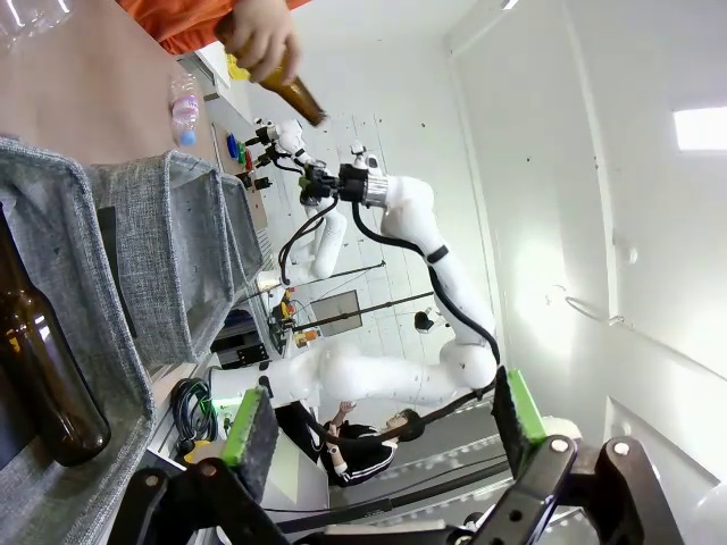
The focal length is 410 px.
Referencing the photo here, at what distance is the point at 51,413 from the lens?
0.21 m

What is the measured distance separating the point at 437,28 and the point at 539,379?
10.447 ft

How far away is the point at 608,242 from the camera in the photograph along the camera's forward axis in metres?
2.03

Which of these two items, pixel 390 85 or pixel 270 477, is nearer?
pixel 270 477

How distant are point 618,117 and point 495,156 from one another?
142.7 centimetres

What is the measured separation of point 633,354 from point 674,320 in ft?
1.44

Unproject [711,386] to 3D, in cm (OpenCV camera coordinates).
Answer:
(168.0, 51.9, 142.7)

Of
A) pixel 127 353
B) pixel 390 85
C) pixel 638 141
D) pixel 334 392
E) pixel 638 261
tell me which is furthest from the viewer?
pixel 390 85

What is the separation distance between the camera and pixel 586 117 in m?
1.94

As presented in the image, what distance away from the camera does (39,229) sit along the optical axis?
0.826ft

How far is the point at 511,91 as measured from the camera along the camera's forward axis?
2570 millimetres

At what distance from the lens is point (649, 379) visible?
1.91 m

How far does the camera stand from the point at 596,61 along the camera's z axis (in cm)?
168.7

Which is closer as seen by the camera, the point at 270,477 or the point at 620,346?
the point at 270,477

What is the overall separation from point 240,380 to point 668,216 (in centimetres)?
193.0

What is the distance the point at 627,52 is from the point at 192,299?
207.8cm

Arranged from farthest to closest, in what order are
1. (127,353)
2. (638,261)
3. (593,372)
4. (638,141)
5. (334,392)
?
(593,372) > (638,261) > (638,141) > (334,392) > (127,353)

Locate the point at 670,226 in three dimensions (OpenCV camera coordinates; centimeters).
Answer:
(145.3, -25.3, 156.1)

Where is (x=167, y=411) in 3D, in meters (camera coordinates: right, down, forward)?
(-0.384, 0.257, 0.709)

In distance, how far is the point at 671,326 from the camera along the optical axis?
1.68m

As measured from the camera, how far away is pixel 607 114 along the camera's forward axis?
69.50 inches

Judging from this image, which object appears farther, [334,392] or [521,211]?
[521,211]

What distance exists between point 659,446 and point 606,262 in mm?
1181
